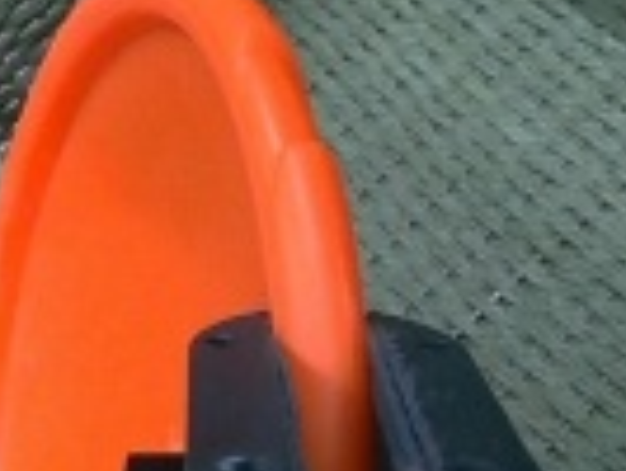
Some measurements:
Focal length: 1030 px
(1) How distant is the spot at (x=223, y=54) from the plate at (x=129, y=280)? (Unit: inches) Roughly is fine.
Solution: About 3 in, straight-line.
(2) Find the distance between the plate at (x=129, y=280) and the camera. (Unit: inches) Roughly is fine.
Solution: The depth is 8 in.
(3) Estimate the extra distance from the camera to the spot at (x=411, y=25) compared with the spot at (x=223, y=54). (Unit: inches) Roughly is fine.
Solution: About 13 in further away.
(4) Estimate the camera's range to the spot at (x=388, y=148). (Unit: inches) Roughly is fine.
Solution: Around 17 in.
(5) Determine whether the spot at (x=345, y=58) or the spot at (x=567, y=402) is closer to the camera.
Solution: I'd say the spot at (x=567, y=402).
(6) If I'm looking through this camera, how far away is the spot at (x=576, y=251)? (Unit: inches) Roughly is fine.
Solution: Roughly 15 in from the viewpoint.
